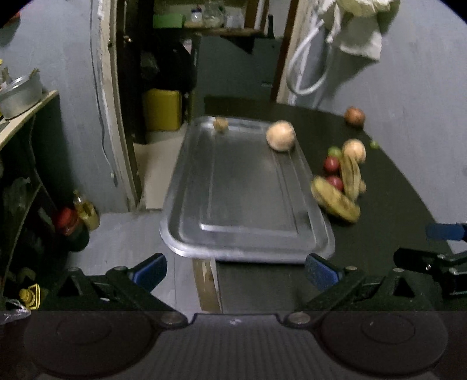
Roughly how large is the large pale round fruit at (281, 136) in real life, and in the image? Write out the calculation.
Actual span ≈ 5.7 cm
Edge pixels: (276, 121), (286, 152)
Span in the image = √((286 - 276)² + (152 - 121)²) = 33 px
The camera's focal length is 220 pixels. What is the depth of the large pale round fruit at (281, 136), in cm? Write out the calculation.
Distance from the camera = focal length × actual span / span in the image = 220 × 5.7 / 33 = 38.0 cm
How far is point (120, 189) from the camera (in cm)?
101.2
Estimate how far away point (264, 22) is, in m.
1.353
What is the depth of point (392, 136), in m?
0.456
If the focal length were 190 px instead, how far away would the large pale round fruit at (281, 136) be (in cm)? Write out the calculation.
Distance from the camera = focal length × actual span / span in the image = 190 × 5.7 / 33 = 32.8 cm
